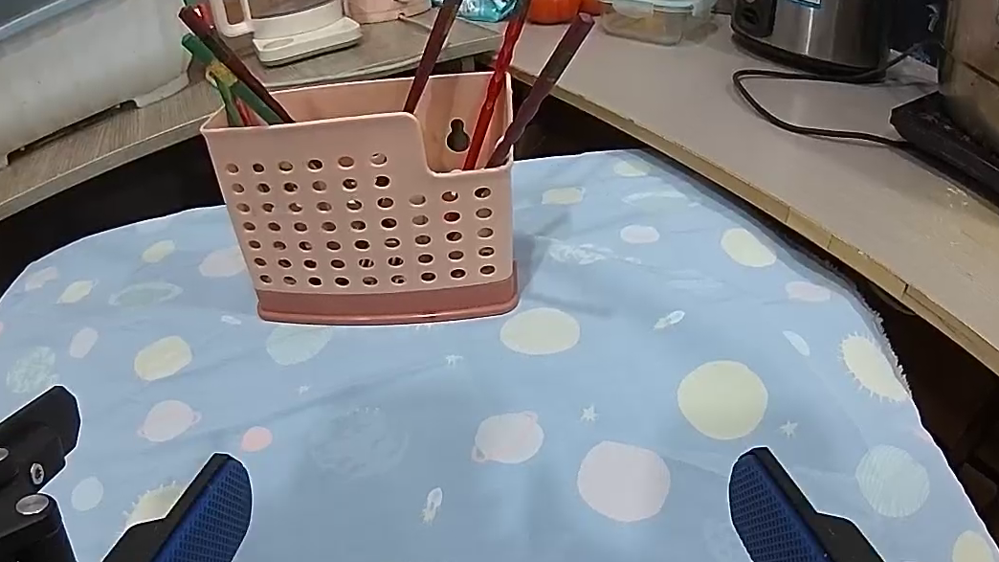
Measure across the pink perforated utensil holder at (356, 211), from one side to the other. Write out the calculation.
True size ≈ 15.8 cm
Edge pixels: (350, 83), (371, 323)
Size in pixels = sqrt((371 - 350)^2 + (323 - 83)^2) = 241 px
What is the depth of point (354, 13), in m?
0.799
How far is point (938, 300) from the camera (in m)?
0.327
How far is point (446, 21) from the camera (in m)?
0.316
